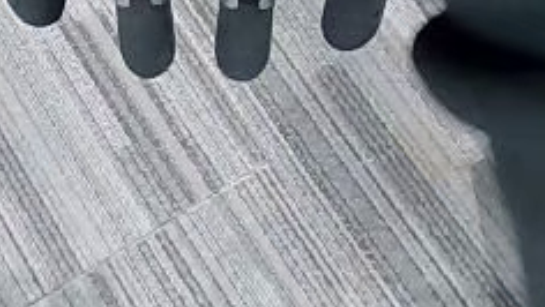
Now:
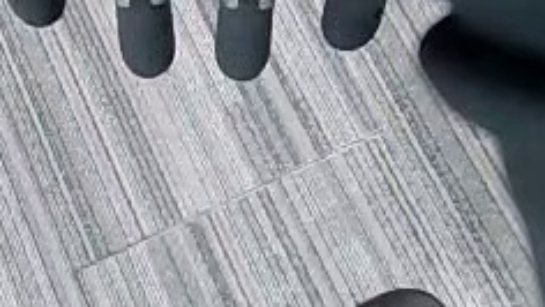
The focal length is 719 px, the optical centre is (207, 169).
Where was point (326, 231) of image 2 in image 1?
[227, 266]
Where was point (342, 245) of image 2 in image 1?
[244, 278]
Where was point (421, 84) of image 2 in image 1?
[303, 110]
